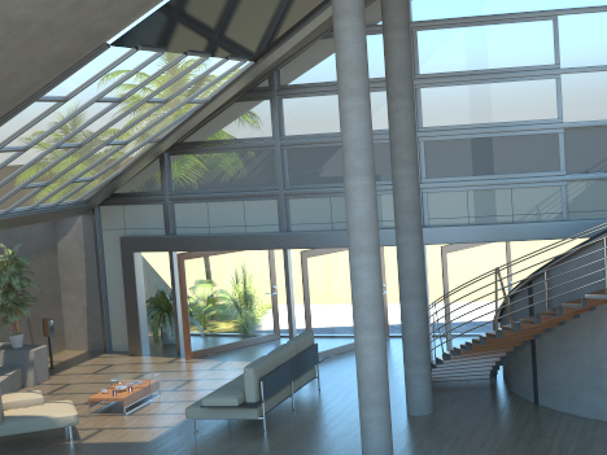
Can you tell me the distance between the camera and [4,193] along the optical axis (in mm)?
18167

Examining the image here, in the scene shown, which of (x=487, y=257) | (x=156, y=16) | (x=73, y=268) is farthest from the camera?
(x=73, y=268)

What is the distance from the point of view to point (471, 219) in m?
19.4

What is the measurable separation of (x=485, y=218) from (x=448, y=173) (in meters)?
1.00

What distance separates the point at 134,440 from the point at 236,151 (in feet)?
22.1

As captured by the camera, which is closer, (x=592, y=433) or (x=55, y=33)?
(x=55, y=33)

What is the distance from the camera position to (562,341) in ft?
50.1

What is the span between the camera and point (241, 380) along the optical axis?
56.9 ft

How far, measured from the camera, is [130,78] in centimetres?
1604

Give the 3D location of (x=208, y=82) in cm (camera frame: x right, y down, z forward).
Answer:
(-152, -233, 1857)

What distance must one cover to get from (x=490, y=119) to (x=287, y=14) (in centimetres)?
410

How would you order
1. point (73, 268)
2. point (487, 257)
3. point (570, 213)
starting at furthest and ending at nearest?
point (73, 268)
point (487, 257)
point (570, 213)

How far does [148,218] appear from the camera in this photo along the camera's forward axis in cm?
2196

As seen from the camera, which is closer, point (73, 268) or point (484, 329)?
point (484, 329)

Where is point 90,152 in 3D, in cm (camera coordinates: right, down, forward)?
(-340, -120, 1866)

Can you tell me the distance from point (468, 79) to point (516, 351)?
5.07 meters

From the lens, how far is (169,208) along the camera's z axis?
21.6m

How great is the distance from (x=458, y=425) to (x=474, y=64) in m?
6.76

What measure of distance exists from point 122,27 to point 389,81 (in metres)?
3.70

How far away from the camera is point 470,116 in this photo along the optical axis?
19283mm

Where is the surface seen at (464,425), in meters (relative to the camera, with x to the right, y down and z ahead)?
(2.14, 2.64, 15.16)

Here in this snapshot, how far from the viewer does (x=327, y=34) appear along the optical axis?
19.9 meters

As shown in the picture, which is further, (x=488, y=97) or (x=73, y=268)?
(x=73, y=268)
